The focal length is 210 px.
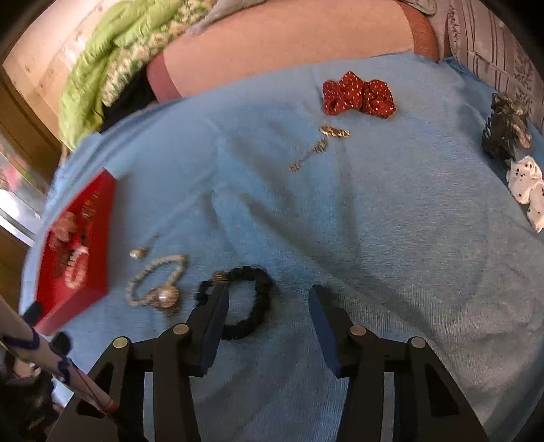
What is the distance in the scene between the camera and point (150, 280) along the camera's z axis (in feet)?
0.564

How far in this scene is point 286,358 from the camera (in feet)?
0.362

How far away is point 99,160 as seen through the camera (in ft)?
1.300

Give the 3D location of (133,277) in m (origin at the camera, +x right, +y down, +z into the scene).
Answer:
(-0.144, 0.057, 0.179)

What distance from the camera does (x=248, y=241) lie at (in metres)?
0.166

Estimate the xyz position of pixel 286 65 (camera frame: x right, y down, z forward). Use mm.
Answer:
(35, -369, 401)

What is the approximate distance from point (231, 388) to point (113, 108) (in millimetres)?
792

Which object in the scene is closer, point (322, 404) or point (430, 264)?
point (322, 404)

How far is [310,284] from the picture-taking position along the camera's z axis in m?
0.133

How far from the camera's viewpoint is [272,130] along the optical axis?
241mm

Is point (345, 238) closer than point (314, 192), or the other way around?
point (345, 238)

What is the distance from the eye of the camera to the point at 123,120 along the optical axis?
49.7cm

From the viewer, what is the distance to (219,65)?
1.321 ft

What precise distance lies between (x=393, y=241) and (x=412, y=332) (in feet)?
0.216

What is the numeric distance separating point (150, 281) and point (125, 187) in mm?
200

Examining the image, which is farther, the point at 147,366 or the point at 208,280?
the point at 208,280

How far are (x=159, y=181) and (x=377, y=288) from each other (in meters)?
0.274

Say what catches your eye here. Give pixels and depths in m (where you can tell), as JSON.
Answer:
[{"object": "white dotted scrunchie", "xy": [526, 190]}, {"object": "small pearl earring", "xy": [139, 252], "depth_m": 0.188}, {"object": "dark hair clip", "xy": [505, 135]}, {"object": "black bracelet", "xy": [252, 303]}, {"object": "red dotted scrunchie", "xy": [357, 94], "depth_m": 0.193}, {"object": "gold charm", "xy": [154, 283], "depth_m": 0.169}]
